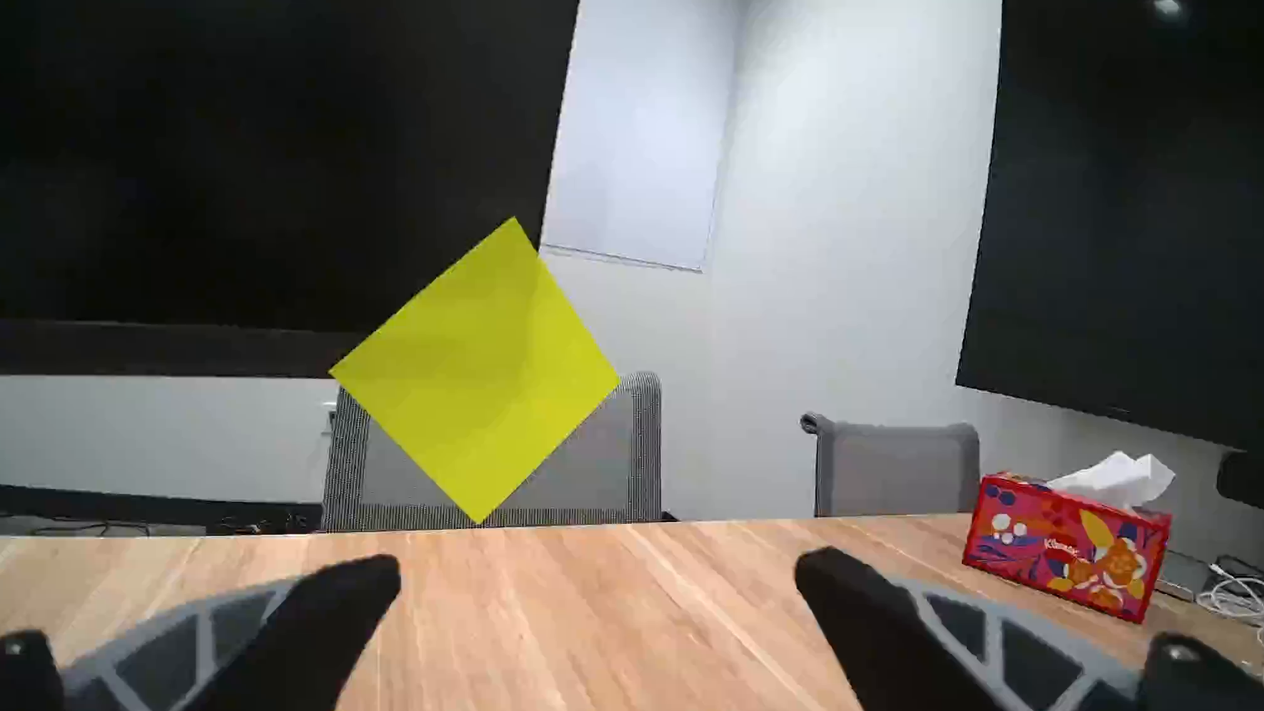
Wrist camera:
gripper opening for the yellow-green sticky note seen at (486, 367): 76 millimetres
